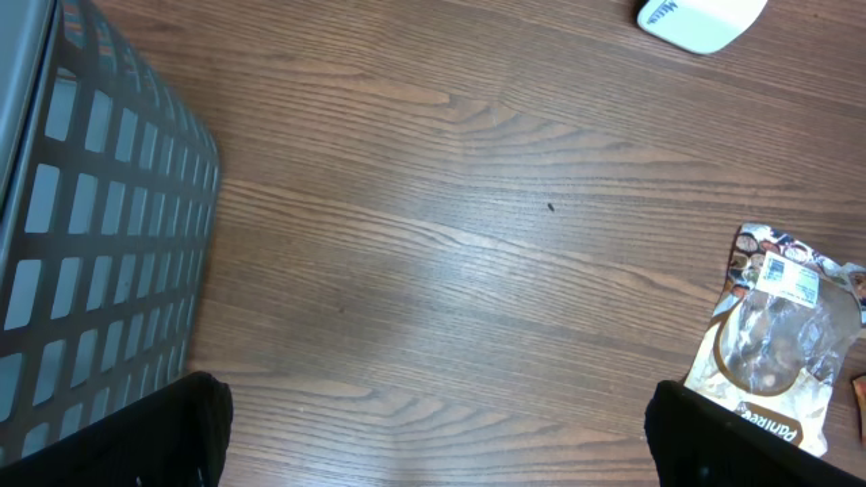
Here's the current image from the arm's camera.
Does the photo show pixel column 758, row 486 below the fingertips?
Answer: yes
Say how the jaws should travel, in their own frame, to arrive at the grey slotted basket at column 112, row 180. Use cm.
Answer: 15.7 cm to the left / 0.7 cm up / 13.3 cm forward
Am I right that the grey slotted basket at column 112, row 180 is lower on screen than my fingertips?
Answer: no
